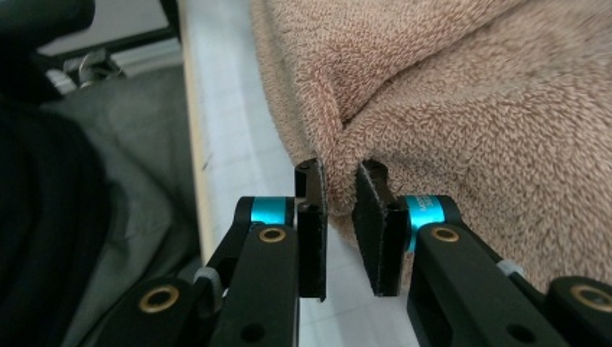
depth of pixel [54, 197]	227 millimetres
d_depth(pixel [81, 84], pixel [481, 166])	914 millimetres
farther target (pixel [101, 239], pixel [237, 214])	pixel [101, 239]
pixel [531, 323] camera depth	47 millimetres
